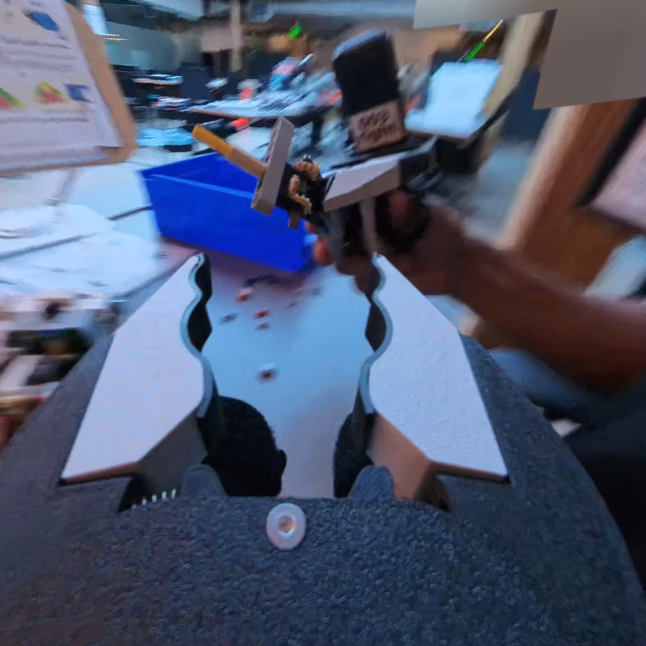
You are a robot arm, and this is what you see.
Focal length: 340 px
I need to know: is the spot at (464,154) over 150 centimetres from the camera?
yep
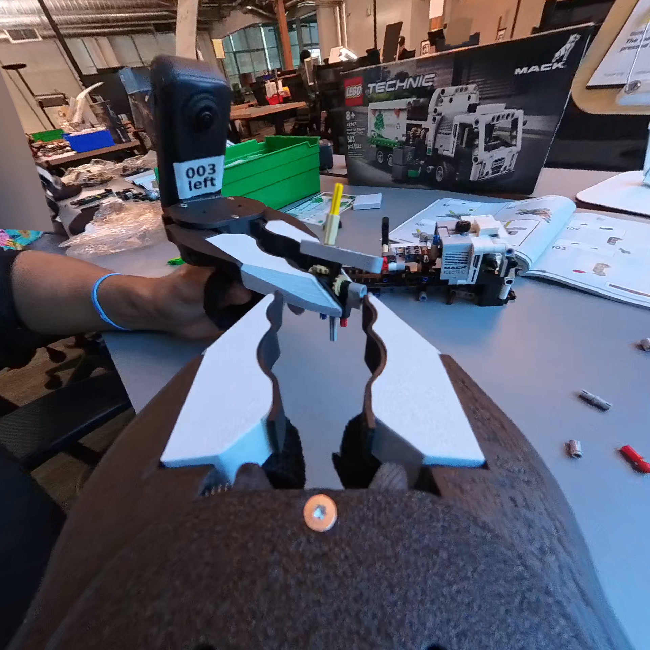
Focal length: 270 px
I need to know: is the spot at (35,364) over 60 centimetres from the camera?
yep
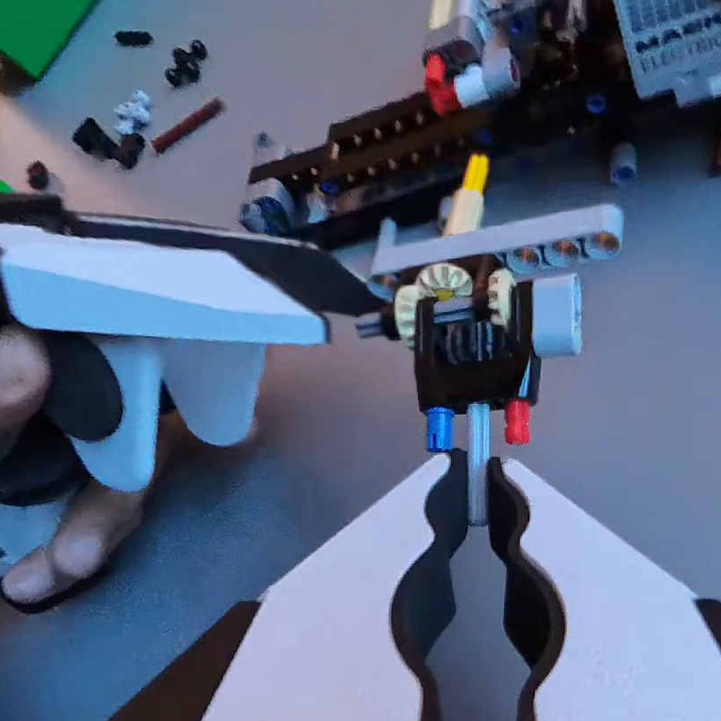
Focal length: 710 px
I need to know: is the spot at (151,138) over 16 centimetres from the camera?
yep
